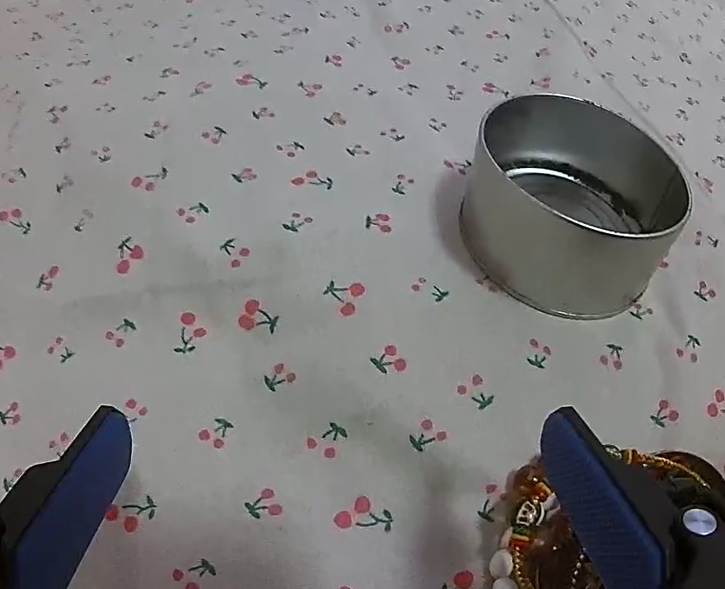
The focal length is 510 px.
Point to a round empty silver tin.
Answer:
(575,212)

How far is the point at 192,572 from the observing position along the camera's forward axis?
135 mm

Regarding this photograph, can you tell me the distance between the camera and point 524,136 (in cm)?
23.6

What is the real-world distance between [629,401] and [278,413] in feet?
0.437

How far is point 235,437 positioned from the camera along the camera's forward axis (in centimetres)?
16.7

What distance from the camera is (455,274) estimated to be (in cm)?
20.8

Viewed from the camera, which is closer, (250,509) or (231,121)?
(250,509)

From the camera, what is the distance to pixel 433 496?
0.158 meters

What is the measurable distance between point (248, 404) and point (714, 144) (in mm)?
324

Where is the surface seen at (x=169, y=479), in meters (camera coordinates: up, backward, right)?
(-0.063, -0.155, -0.064)

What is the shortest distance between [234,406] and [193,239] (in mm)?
78

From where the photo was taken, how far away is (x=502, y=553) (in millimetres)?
143

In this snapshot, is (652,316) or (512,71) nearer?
(652,316)

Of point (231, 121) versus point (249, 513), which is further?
point (231, 121)

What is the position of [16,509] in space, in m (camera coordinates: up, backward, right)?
(-0.037, -0.066, -0.057)

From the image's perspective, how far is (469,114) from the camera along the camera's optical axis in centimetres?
28.4

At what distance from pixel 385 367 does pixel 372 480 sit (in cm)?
4.2

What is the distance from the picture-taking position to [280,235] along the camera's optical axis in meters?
0.213
